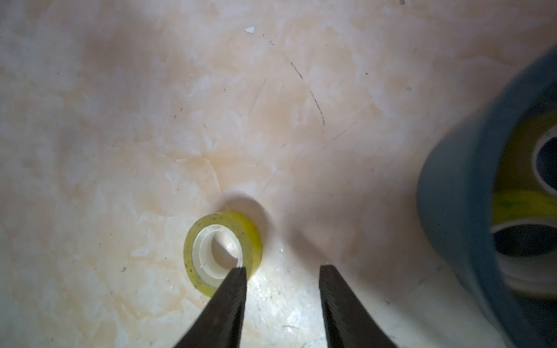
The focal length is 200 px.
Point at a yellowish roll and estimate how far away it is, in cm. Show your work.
Position in the image: (229, 226)
Endpoints: (185, 267), (258, 232)
Apparent span = sqrt((258 - 185)**2 + (267 - 232)**2) = 81 px
Real span ~ 5.1 cm
Depth = focal length * real span / apparent span = 200 * 5.1 / 81 = 12.6 cm
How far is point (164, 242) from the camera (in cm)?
15.1
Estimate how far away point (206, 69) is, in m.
0.15
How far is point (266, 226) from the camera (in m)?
0.13
